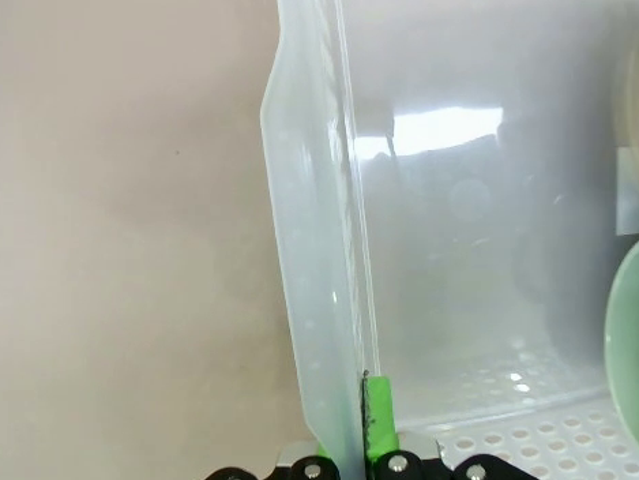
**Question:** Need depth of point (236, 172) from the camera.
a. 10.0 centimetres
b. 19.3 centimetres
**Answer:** b

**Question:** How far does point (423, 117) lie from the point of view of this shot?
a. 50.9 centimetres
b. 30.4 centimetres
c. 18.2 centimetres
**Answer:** c

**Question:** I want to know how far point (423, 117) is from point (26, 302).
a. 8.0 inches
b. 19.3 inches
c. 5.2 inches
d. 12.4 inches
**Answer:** a

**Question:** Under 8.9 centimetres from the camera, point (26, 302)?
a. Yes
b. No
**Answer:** b

